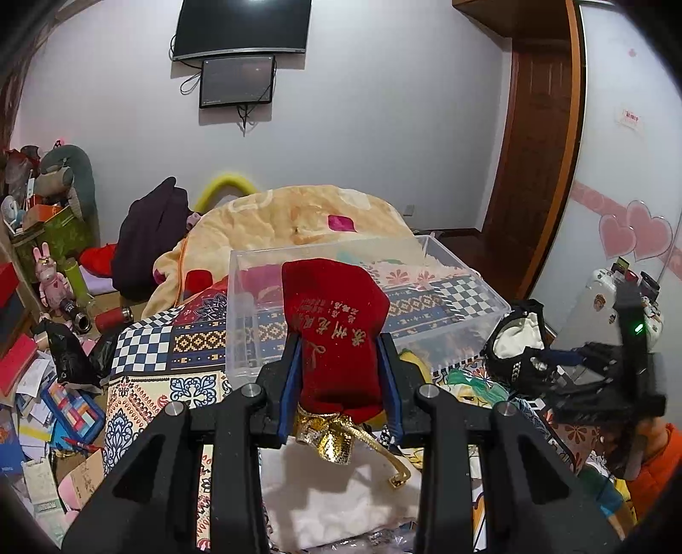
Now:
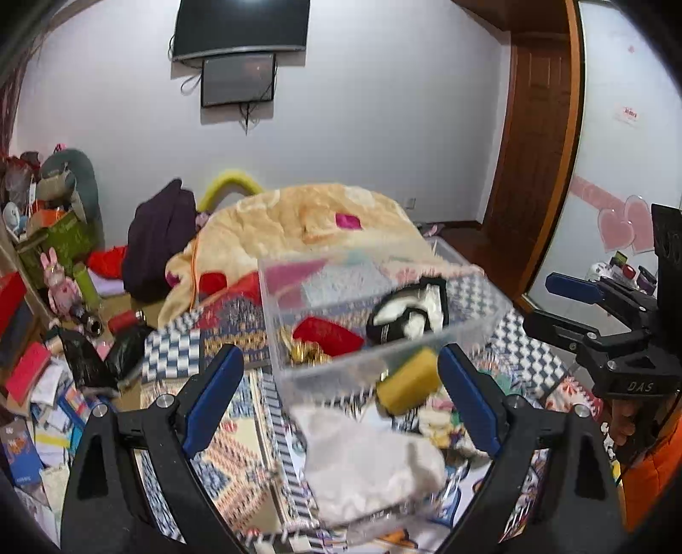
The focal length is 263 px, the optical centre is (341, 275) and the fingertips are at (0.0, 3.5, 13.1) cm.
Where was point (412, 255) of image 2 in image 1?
[405, 257]
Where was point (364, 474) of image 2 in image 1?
[323, 497]
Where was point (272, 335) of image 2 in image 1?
[232, 333]
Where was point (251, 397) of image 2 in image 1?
[214, 396]
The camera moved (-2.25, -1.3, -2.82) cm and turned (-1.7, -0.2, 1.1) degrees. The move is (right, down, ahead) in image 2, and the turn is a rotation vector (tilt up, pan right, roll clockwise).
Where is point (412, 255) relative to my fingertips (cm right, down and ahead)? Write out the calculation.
In image 1: (405, 257)
Lens distortion: small
With the camera's turn undone = (405, 257) rotated by (1.7, 0.2, -1.1) degrees = (406, 248)
Shift in y = 248 - 255 = -7 px, too small to triangulate
Depth by eye: about 37.0 cm
Right of the camera: about 10.2 cm
Down from the camera: about -2.8 cm
From the fingertips = (right, down, depth) - fingertips = (10.2, -2.8, 37.0) - (0.0, 3.5, 13.1) = (10.2, -6.3, 23.9) cm
Between the fingers? no
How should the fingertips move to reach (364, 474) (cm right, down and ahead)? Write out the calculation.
In image 1: (323, 497)
Lens distortion: too large to triangulate
Depth by eye: about 14.1 cm
Right of the camera: about 1.5 cm
Down from the camera: about 13.6 cm
From the fingertips = (right, down, depth) - fingertips = (1.5, 13.6, 14.1) - (0.0, 3.5, 13.1) = (1.5, 10.1, 1.0) cm
Between the fingers? no
